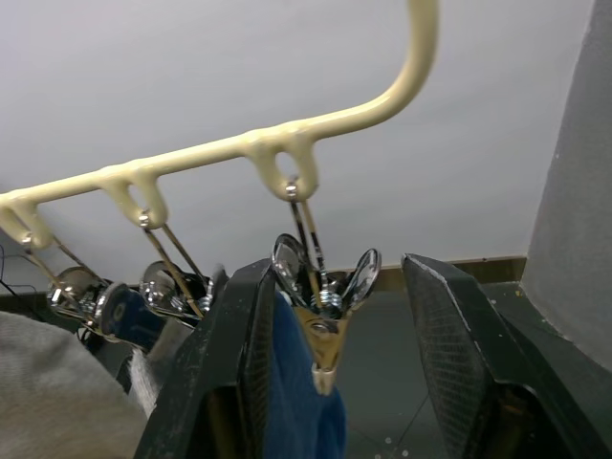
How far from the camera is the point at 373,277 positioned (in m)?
0.12

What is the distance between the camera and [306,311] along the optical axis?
11.6cm

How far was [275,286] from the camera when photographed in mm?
104

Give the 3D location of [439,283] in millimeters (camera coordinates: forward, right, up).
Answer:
(83, 30, -13)

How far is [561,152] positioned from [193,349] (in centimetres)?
93.6

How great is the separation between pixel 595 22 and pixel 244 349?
0.86 m

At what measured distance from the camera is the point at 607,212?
0.70 meters

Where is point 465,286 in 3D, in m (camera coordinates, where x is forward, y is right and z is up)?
(0.078, 0.034, -0.012)

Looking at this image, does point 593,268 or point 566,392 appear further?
point 593,268

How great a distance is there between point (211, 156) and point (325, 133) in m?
0.03

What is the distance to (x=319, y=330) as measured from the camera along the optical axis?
120 millimetres

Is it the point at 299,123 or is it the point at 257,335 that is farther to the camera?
the point at 299,123

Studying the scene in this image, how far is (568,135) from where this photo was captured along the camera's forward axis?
755 mm

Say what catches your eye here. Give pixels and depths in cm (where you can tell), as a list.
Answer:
- metal clip [320,288]: 11.6 cm
- blue sock [297,403]

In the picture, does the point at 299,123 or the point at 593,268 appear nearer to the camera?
the point at 299,123

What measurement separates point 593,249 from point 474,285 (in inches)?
34.52

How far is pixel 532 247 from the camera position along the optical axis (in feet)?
3.22

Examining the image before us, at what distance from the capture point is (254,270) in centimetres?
9.4
